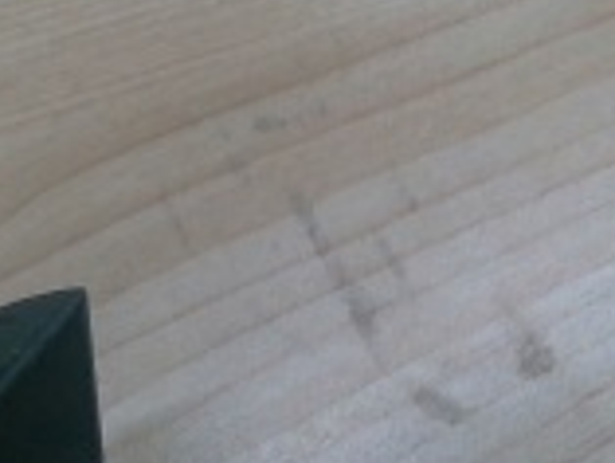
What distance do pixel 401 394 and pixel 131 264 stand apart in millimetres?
46

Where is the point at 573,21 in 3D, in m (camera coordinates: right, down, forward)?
(0.049, -0.039, 0.158)

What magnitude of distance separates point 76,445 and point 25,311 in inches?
0.59

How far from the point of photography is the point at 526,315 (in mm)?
130

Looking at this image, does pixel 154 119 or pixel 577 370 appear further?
pixel 154 119

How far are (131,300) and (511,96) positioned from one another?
0.242 feet

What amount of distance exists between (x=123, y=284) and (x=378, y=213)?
0.04 m

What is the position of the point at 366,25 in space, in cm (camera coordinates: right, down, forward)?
(1.1, -3.7, 15.7)

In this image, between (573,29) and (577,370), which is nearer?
(577,370)

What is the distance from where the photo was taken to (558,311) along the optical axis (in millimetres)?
130

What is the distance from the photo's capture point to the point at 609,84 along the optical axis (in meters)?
0.15

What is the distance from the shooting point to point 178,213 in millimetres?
138

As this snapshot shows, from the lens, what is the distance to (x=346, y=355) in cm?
12.7

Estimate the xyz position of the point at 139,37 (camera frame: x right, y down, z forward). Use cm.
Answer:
(-3.0, -3.4, 15.4)

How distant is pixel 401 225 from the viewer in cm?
13.7

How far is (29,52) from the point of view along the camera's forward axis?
0.15 metres

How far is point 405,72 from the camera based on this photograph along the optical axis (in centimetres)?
15.2

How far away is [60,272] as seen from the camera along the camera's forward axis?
13.3 cm

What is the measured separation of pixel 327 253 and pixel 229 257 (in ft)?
0.05
